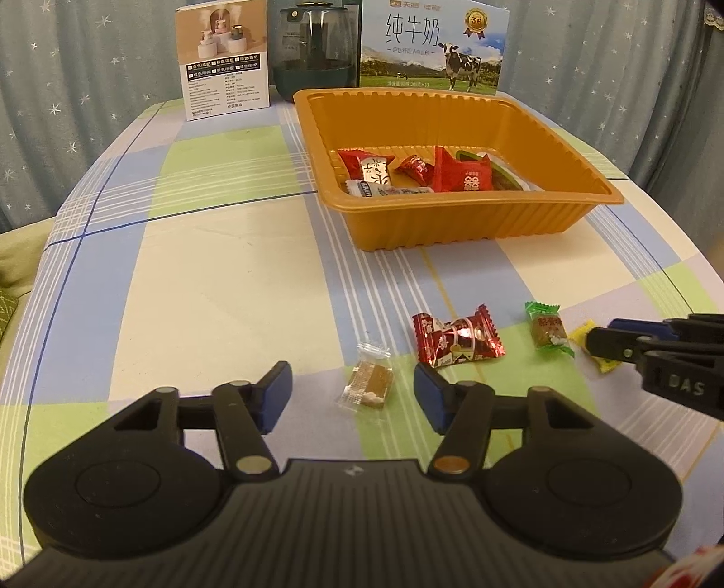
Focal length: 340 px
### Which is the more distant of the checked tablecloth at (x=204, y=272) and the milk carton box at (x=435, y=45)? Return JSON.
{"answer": "milk carton box"}

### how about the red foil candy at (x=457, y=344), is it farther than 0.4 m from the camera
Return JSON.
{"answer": false}

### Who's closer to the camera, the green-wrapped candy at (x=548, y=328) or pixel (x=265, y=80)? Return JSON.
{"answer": "green-wrapped candy at (x=548, y=328)"}

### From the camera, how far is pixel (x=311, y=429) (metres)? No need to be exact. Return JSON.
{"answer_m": 0.16}

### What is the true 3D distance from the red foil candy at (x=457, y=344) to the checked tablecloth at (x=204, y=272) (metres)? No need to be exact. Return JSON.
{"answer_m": 0.18}

